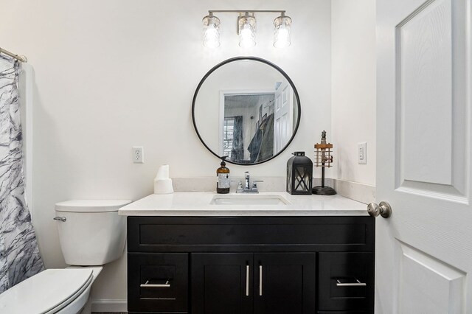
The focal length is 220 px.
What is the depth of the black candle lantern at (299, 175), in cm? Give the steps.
Edge pixels: (299, 151), (299, 194)
Actual span ≈ 28.3 cm
Span in the image = 194 - 151 = 43 px
Distance = focal length × actual span / span in the image = 220 × 28.3 / 43 = 144.8 cm
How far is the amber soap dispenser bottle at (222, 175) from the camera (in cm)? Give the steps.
Edge pixels: (223, 157), (223, 193)
Actual span ≈ 24.5 cm
Span in the image = 193 - 157 = 36 px
Distance = focal length × actual span / span in the image = 220 × 24.5 / 36 = 149.7 cm
